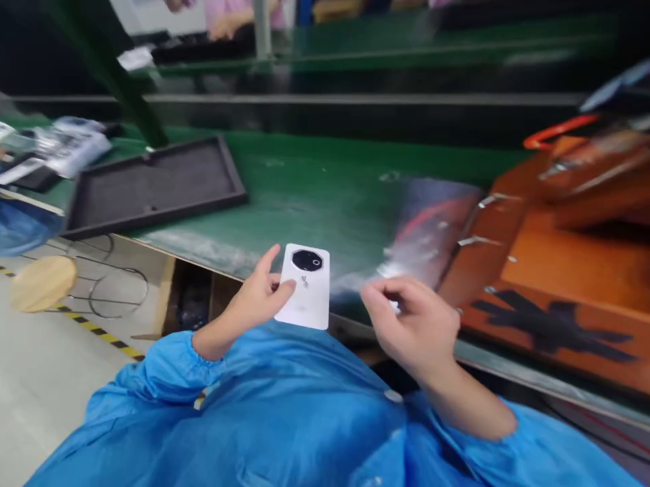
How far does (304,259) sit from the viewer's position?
374 mm

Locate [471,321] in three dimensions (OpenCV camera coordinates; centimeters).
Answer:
(15.2, 11.9, 33.9)

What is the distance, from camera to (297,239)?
41.4cm

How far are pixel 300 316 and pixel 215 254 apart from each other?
204 millimetres

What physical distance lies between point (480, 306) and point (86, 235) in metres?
0.663

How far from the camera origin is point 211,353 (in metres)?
0.250

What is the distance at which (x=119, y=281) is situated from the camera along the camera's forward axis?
3.050ft

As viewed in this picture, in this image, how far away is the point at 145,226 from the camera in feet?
1.203

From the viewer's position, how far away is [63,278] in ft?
1.688

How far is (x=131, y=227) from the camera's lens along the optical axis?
1.146ft

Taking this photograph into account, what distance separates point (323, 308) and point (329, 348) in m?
0.163

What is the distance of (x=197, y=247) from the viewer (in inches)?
14.65

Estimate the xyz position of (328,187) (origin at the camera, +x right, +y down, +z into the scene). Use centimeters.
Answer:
(0.3, -14.9, 48.2)

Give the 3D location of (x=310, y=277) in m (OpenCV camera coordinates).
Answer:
(-0.022, 0.070, 0.356)

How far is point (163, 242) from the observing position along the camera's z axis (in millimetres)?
367
